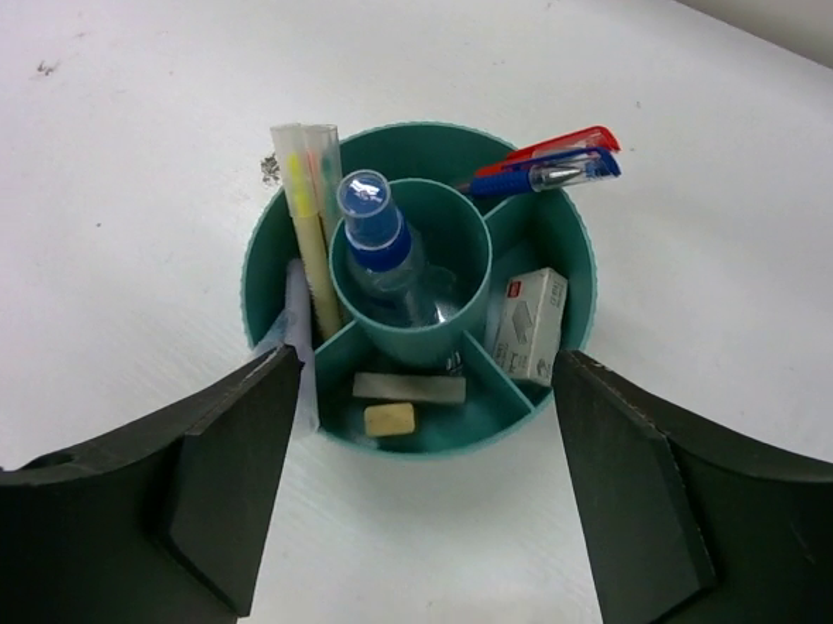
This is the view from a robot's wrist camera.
right of the claw: the blue pen? Yes or no? Answer: yes
To grab the round teal organizer seen at (535, 229), do I steer left or right? Reply in plain English. Answer: The round teal organizer seen at (535, 229) lies to the gripper's right.
How far does the small white staple box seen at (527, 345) sit from the gripper fingertips? Reply in plain English. Answer: The small white staple box lies roughly 110 mm from the fingertips.
How far does the camera sit from the blue pen? Reply in plain English. Answer: The blue pen appears at a camera distance of 220 mm.
What is the forward (approach-axis) distance from the jaw tips to the round teal organizer seen at (535, 229)? Reply in plain English. Answer: Depth-wise, along the approach, the round teal organizer seen at (535, 229) lies in front of the fingers by 123 mm.
